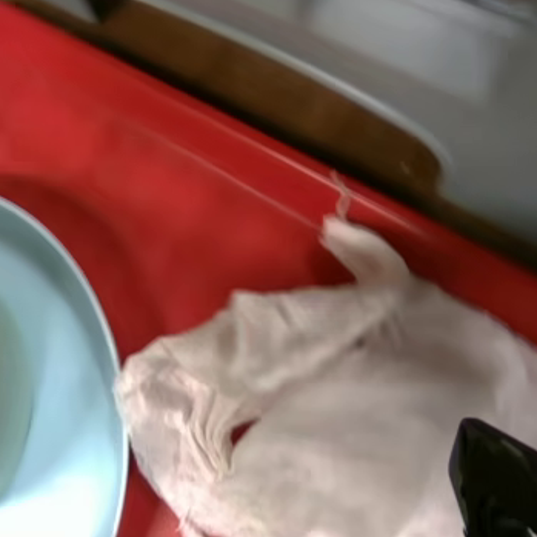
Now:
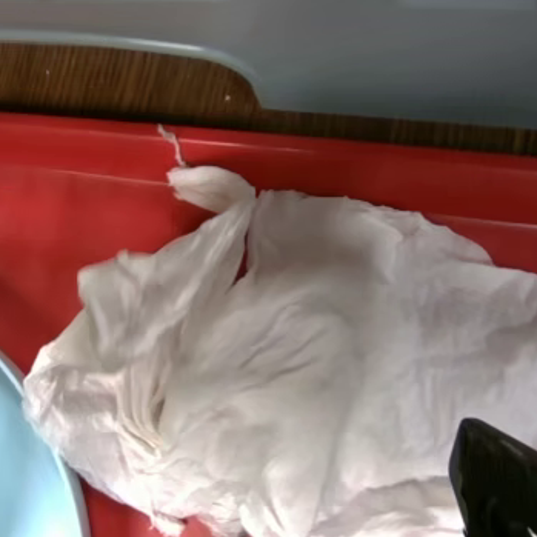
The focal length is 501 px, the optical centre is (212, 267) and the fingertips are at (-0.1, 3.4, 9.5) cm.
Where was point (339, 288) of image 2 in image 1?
[450, 401]
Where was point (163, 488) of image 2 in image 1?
[206, 503]
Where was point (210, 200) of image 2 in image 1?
[355, 263]
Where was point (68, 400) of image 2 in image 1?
[152, 387]
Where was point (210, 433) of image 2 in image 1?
[272, 477]
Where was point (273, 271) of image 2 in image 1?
[388, 356]
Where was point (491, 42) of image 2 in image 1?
out of view
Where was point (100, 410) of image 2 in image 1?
[175, 407]
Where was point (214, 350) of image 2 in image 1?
[310, 409]
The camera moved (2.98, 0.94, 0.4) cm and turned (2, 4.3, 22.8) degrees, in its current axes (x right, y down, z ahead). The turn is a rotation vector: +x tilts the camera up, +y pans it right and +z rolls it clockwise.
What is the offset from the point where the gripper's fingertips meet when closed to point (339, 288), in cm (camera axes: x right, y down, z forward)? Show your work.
Match in image 1: (450, 401)
Lens distortion: small
Corrected for the turn = (450, 401) rotated by (-2, -4.3, -22.8) degrees = (443, 321)
Parallax in x = 443 − 339 = 104 px
Pixels from centre = 443 − 212 = 231 px
Depth = (focal length × move right − pixels from centre × move ahead) ÷ parallax = (501 × 2.98 − 231 × 0.4) ÷ 104 = (1492.98 − 92.4) ÷ 104 = 1400.58 ÷ 104 = 13.5 cm
Right of the camera = (x − centre x) × depth ÷ focal length = (339 − 212) × 13.5 ÷ 501 = 3.4 cm
Down from the camera = (y − centre y) × depth ÷ focal length = (288 − 267) × 13.5 ÷ 501 = 0.6 cm
From the fingertips = (right, down, depth) − fingertips = (3.4, 0.6, 13.5) − (-0.1, 3.4, 9.5) = (3.5, -2.8, 4.0) cm
If I closed now, would that point be between the fingertips? no
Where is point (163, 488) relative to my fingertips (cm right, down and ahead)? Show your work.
Match in image 1: (206, 503)
Lens distortion: small
Corrected for the turn = (206, 503) rotated by (-2, -4.3, -22.8) degrees = (266, 514)
Parallax in x = 266 − 163 = 103 px
Pixels from centre = 266 − 212 = 54 px
Depth = (focal length × move right − pixels from centre × move ahead) ÷ parallax = (501 × 2.98 − 54 × 0.4) ÷ 103 = (1492.98 − 21.6) ÷ 103 = 1471.38 ÷ 103 = 14.3 cm
Right of the camera = (x − centre x) × depth ÷ focal length = (163 − 212) × 14.3 ÷ 501 = -1.4 cm
Down from the camera = (y − centre y) × depth ÷ focal length = (488 − 267) × 14.3 ÷ 501 = 6.3 cm
From the fingertips = (right, down, depth) − fingertips = (-1.4, 6.3, 14.3) − (-0.1, 3.4, 9.5) = (-1.3, 2.9, 4.8) cm
If I closed now, would that point be between the fingertips? no
